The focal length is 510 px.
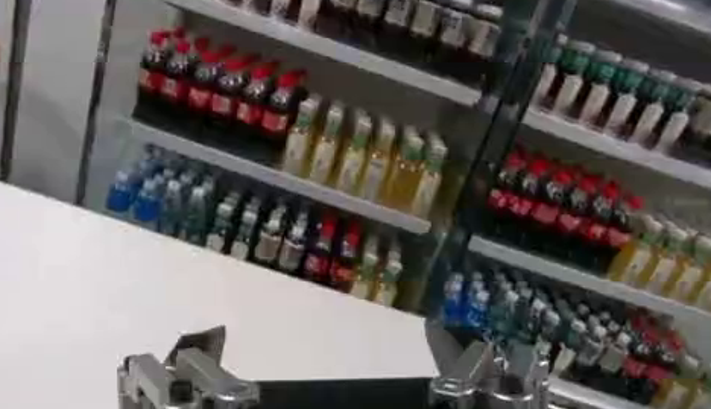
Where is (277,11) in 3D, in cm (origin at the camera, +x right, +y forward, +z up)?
(-20.0, 127.9, 48.5)

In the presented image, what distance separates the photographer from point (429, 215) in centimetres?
140.2

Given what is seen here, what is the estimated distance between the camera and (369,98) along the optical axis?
1.652m

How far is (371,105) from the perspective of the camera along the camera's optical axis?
1.660m

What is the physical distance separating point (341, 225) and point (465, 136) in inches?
17.31

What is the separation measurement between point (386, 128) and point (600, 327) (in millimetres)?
860

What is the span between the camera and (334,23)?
131.9 centimetres

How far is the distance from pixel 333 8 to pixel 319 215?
588 mm

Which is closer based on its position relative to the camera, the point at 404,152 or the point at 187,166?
the point at 404,152

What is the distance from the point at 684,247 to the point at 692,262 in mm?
46

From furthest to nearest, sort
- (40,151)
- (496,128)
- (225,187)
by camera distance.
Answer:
1. (40,151)
2. (225,187)
3. (496,128)

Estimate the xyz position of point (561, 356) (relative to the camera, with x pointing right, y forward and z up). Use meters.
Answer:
(0.596, 1.485, -0.442)

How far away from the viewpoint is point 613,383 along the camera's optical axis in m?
1.533

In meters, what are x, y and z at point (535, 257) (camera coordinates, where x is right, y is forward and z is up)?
(0.479, 1.379, -0.144)

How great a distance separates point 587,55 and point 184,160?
116.5 centimetres

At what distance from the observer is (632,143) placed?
135.3cm

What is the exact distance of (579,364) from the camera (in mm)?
1505

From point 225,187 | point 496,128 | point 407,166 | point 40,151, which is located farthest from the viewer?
point 40,151

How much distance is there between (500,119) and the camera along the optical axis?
1.221 metres

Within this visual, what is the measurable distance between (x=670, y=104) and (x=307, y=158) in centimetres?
94.3

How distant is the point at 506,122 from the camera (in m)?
1.223

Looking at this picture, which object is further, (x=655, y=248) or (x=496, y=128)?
(x=655, y=248)

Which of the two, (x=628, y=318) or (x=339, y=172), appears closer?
(x=339, y=172)
